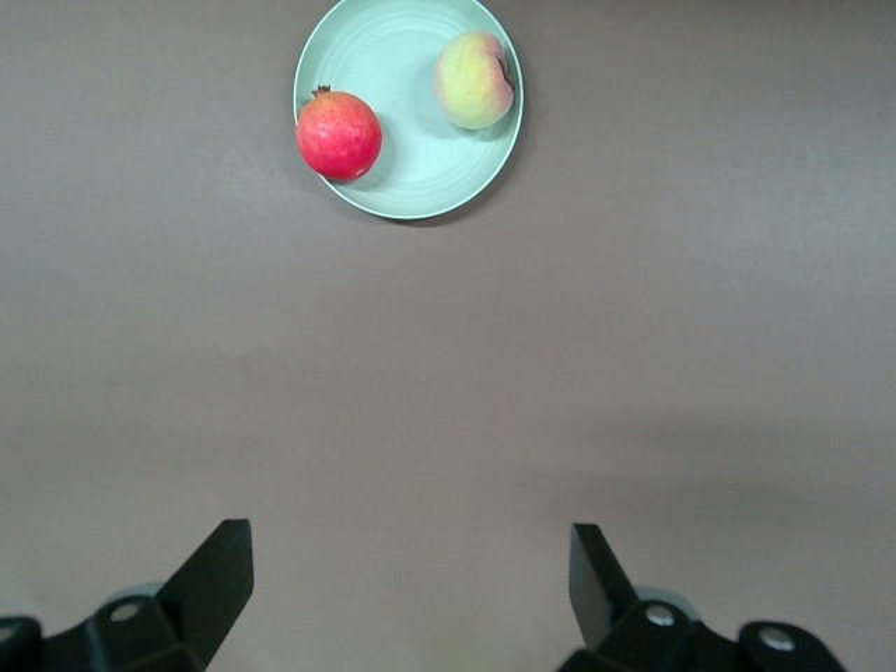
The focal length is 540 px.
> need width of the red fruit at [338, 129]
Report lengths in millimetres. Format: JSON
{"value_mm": 76}
